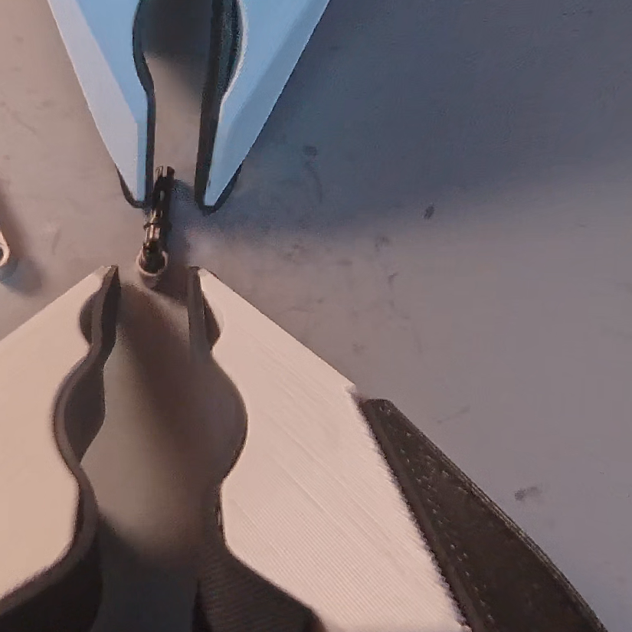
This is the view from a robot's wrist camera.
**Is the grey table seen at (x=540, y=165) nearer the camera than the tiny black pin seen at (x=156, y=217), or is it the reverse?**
The tiny black pin

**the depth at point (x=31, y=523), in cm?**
About 6.8 cm

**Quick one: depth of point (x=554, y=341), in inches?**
About 6.8 in

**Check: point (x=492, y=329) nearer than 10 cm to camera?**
No

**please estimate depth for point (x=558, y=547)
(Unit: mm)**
About 157 mm

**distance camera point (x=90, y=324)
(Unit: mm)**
About 108 mm

